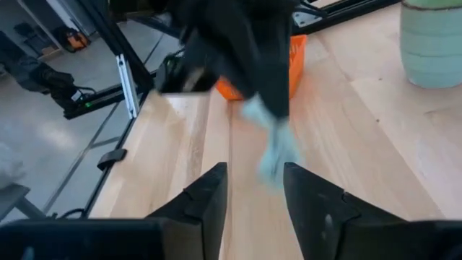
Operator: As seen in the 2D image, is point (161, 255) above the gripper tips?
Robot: no
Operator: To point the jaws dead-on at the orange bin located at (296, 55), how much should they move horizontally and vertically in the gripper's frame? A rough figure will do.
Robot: right: 9 cm, up: 4 cm
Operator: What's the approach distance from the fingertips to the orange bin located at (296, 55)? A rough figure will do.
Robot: 27 cm
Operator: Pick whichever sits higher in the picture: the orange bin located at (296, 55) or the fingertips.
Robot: the orange bin located at (296, 55)
